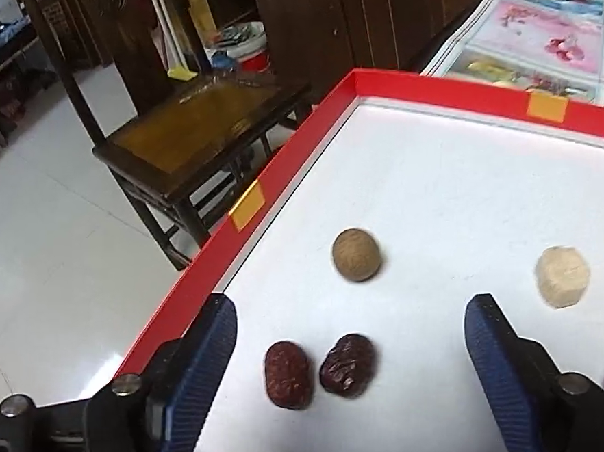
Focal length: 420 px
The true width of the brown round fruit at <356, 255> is 0.02 metres.
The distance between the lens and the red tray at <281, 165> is 0.23 metres.
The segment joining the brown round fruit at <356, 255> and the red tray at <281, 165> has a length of 0.07 metres.
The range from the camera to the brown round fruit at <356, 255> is 0.18 metres.
